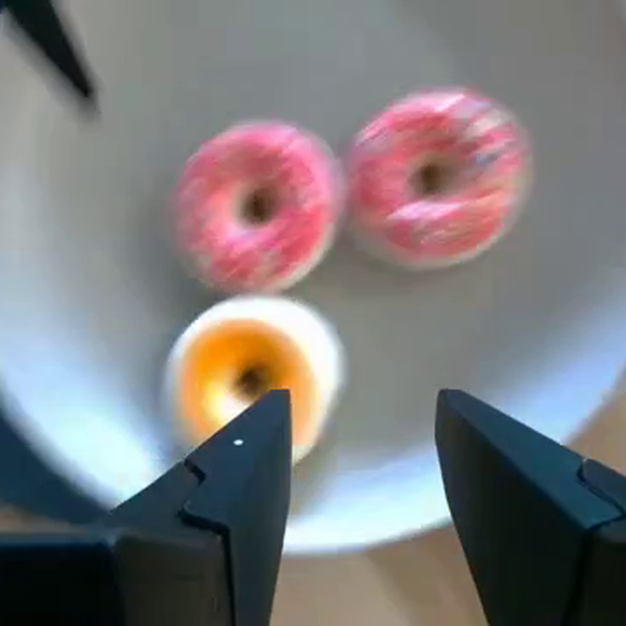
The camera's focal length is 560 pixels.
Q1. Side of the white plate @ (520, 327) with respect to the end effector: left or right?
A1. right

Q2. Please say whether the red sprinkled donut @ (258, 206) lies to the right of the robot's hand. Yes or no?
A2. No

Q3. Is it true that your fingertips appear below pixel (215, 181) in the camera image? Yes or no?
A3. Yes

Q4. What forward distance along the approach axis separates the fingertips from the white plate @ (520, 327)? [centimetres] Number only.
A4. 5.3

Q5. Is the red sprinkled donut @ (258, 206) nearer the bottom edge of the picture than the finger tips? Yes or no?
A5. No

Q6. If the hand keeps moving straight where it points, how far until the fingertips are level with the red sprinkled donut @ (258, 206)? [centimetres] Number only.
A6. 7.1

